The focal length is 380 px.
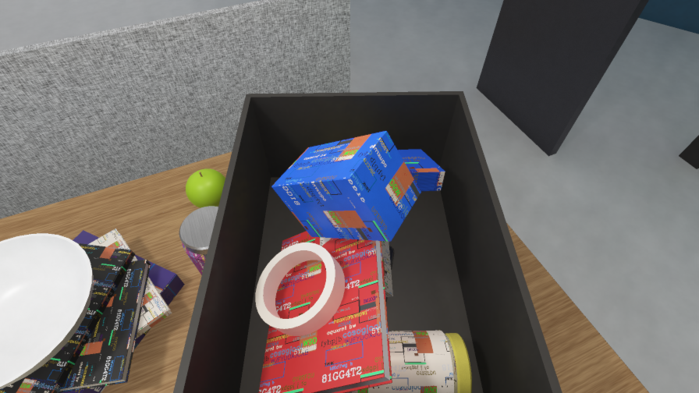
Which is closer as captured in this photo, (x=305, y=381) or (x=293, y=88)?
(x=305, y=381)

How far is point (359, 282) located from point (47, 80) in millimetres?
786

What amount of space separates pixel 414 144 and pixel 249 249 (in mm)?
295

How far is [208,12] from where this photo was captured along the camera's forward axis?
2.624 ft

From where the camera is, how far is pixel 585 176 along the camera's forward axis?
1.736m

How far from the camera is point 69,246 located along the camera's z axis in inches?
17.37

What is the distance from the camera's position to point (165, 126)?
3.087ft

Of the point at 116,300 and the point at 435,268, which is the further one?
the point at 435,268

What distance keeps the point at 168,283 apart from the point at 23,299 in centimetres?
15.4

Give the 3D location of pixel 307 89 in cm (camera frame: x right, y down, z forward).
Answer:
(-11.4, -29.3, 103.3)

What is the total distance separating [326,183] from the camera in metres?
0.342

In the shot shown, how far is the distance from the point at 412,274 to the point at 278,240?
0.670 feet

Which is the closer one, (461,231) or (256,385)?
(256,385)

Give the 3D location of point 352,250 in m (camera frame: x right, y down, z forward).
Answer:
(0.003, 0.061, 0.426)

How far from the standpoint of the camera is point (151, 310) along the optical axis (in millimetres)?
462

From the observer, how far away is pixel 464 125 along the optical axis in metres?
0.497

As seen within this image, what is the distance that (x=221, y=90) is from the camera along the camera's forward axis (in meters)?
0.929
